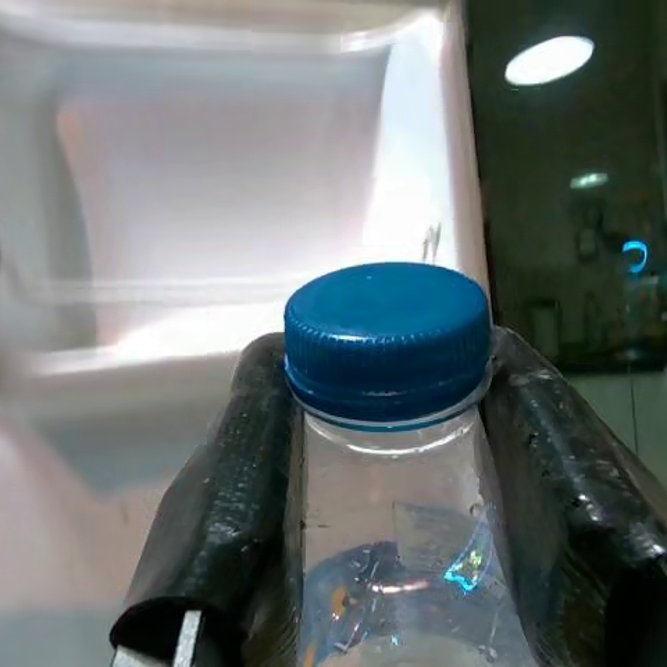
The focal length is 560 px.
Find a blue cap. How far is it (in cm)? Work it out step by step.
Location: (388, 341)
Edges: (286, 342), (489, 342)
Apparent size = 489 - 286 = 203 px
True size: about 2.7 cm
Distance = focal length * true size / apparent size = 560 * 2.7 / 203 = 7.4 cm
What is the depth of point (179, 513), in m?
0.061
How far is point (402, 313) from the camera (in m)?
0.074
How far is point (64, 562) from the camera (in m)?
0.229
